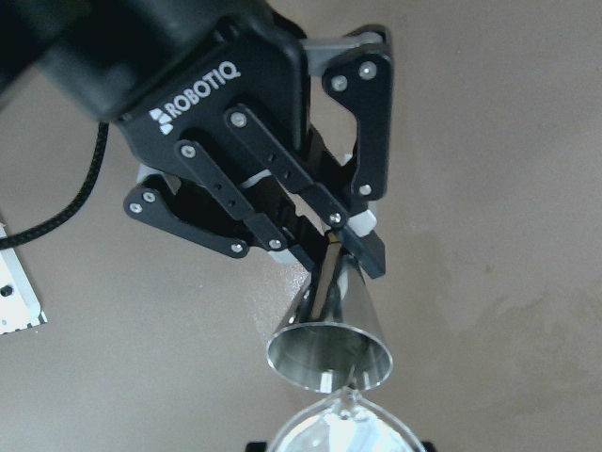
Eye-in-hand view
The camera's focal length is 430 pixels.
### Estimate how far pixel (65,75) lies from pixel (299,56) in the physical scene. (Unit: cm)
Close to 6.3 cm.

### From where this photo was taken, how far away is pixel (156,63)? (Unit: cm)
The depth is 11.6 cm.

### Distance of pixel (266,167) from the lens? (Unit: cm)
13.5 cm from the camera.

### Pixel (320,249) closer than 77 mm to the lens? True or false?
False.

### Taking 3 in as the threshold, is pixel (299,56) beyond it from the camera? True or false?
True.

